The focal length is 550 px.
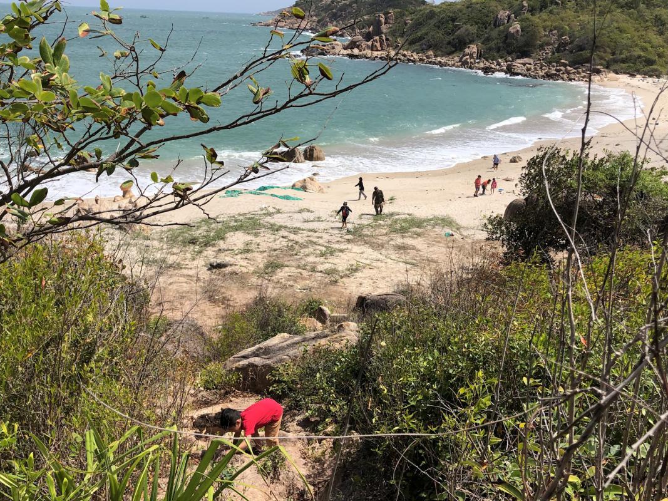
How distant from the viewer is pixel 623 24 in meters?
70.1

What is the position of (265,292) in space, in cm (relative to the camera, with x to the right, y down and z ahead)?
(-154, 93, 1231)

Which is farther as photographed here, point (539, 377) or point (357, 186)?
point (357, 186)

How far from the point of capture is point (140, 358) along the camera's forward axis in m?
4.53

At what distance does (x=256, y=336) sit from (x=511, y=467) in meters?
6.99

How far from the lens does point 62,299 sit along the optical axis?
4.22 metres

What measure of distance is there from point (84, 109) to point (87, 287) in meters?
2.83

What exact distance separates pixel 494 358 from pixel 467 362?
8.7 inches

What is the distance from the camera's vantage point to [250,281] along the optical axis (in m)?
14.0

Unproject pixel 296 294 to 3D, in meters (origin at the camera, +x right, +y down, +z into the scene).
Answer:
(-0.91, 1.05, 13.28)

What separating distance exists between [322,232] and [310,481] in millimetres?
13949

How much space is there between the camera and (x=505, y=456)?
3.32 metres

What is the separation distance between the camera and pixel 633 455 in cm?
264

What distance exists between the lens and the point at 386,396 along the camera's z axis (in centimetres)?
485

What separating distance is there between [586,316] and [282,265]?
36.0 feet

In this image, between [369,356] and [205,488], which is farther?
[369,356]

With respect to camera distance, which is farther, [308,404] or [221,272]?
[221,272]

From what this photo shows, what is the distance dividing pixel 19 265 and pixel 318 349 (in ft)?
12.5

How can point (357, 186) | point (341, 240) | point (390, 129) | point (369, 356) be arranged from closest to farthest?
1. point (369, 356)
2. point (341, 240)
3. point (357, 186)
4. point (390, 129)

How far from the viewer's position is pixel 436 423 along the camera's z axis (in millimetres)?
4506

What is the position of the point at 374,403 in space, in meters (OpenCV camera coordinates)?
(0.37, 1.41, 5.11)

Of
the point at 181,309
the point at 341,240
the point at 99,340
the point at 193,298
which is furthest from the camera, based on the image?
the point at 341,240

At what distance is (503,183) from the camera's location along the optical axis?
2828cm
